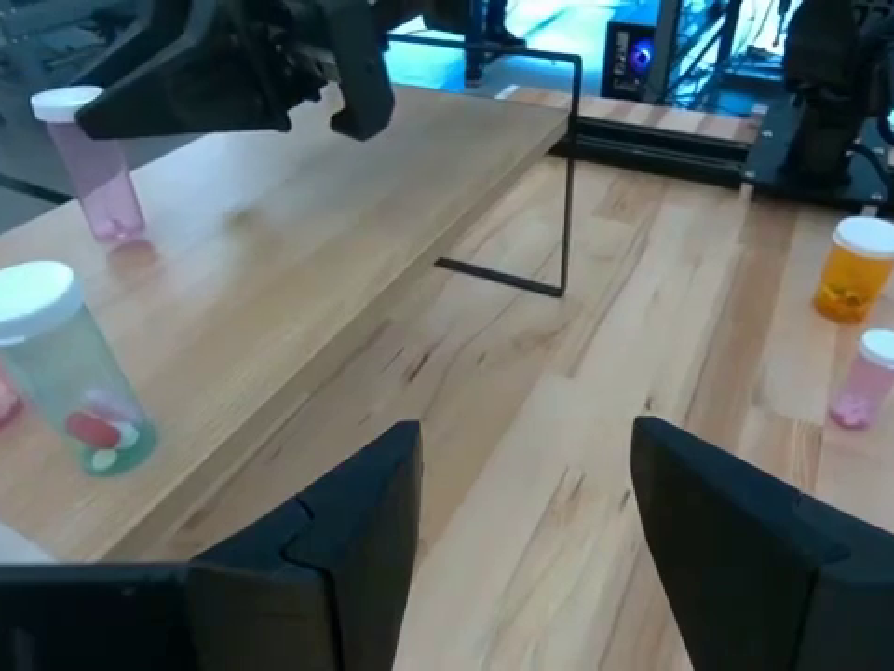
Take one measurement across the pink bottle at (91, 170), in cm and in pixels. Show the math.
Physical size ≈ 6.8 cm
Opposite edges: (63, 89), (117, 243)
Apparent size = √((117 - 63)² + (243 - 89)²) = 163 px
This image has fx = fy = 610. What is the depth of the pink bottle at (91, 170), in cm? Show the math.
Distance = focal length × physical size / apparent size = 610 × 6.8 / 163 = 25.4 cm
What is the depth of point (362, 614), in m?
0.071
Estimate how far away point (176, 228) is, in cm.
29.2
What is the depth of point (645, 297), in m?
0.478
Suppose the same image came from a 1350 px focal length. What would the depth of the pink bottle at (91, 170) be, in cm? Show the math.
Distance = focal length × physical size / apparent size = 1350 × 6.8 / 163 = 56.3 cm
